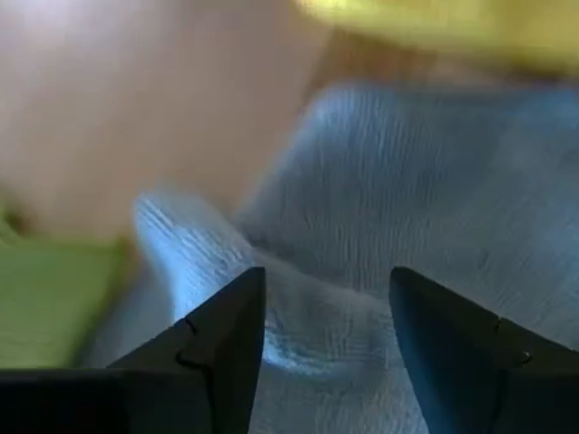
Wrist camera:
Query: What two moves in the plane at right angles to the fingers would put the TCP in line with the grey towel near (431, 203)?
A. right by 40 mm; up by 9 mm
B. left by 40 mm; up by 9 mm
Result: A. right by 40 mm; up by 9 mm
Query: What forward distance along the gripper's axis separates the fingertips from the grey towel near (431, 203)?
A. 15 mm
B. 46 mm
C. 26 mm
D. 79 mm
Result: B. 46 mm
